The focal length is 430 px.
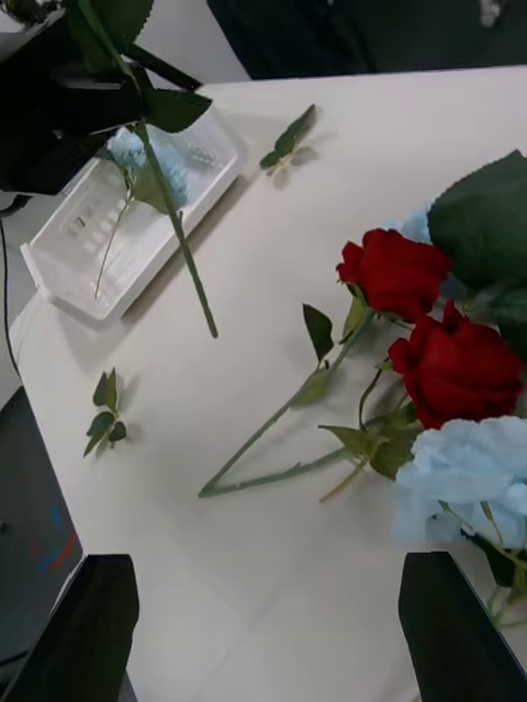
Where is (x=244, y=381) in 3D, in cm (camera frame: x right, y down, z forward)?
(-1.5, 3.2, 47.8)

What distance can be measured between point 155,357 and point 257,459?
0.802 feet

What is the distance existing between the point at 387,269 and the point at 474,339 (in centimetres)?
8.0

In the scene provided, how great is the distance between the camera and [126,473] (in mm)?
522

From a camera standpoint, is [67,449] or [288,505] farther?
[67,449]

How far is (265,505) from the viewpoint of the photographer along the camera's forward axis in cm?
39.3

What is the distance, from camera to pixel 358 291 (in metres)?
0.344

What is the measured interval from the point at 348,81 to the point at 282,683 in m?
0.736

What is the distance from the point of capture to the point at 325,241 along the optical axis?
507mm

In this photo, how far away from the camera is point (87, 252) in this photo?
831 mm

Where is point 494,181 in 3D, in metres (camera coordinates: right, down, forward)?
(0.176, -0.128, 0.318)

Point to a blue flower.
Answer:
(174,173)

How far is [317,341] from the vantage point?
38.4 cm

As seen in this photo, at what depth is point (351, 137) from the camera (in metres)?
0.570

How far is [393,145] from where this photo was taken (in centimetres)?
51.6

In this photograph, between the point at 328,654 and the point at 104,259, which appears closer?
the point at 328,654

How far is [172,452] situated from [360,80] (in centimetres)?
58.1

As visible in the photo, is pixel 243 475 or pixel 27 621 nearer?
pixel 243 475
